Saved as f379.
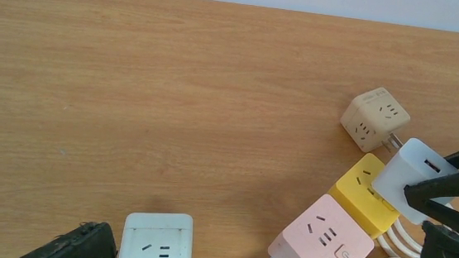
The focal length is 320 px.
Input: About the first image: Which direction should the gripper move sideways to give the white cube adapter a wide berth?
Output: left
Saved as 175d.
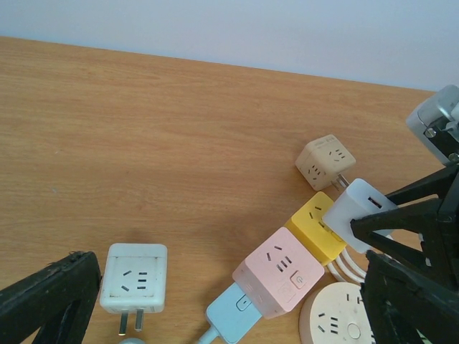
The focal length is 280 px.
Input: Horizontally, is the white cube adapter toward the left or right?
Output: right
